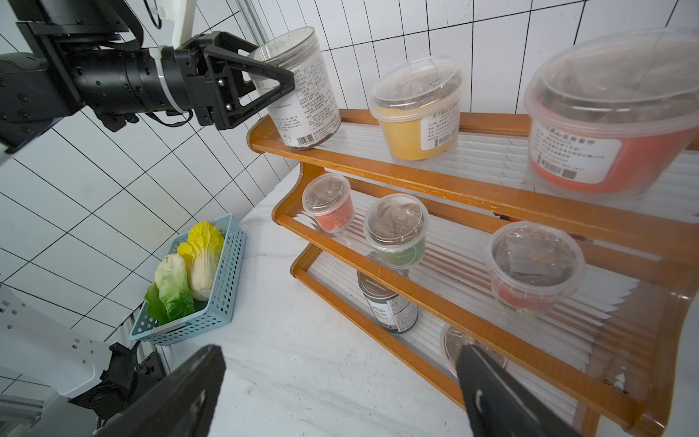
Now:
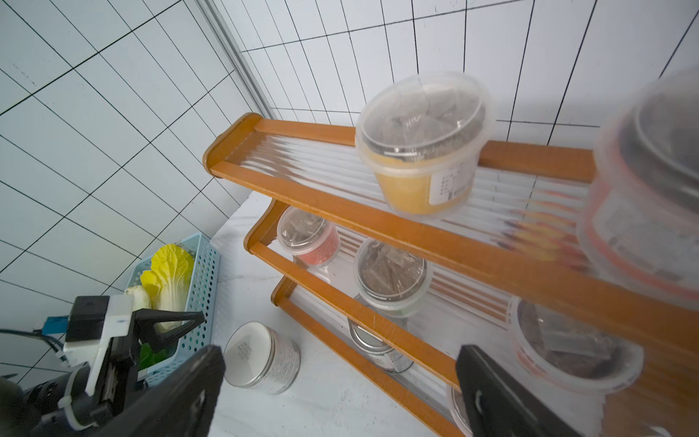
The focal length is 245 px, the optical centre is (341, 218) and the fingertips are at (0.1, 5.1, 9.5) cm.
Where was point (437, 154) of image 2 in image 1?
[423, 104]
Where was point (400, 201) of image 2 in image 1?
[400, 148]
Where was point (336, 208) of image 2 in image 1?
[352, 163]
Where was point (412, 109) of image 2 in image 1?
[409, 80]
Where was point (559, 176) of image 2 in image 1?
[523, 134]
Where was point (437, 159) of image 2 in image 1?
[423, 106]
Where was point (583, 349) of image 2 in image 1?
[540, 270]
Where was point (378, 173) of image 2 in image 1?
[383, 123]
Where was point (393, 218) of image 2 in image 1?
[395, 166]
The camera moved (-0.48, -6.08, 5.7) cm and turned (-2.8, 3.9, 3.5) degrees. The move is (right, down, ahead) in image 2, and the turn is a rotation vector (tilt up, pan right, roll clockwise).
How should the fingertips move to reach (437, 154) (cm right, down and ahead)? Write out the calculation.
Match in image 1: (423, 104)
Lens distortion: small, but non-square pixels can throw off triangulation
Depth by eye ≈ 12.3 cm
Right of the camera ≈ 4.8 cm
Down from the camera ≈ -3.0 cm
From the fingertips = (right, down, depth) - fingertips = (4.8, -3.0, 12.3) - (0.1, 5.1, 9.5) = (4.7, -8.1, 2.8) cm
Between the fingers? no
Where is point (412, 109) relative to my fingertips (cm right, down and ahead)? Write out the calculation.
Match in image 1: (409, 80)
Lens distortion: small, but non-square pixels can throw off triangulation
Depth by eye ≈ 14.4 cm
Right of the camera ≈ 4.2 cm
Down from the camera ≈ -6.0 cm
From the fingertips = (right, down, depth) - fingertips = (4.2, -6.0, 14.4) - (0.1, 5.1, 9.5) = (4.1, -11.1, 4.9) cm
Between the fingers? no
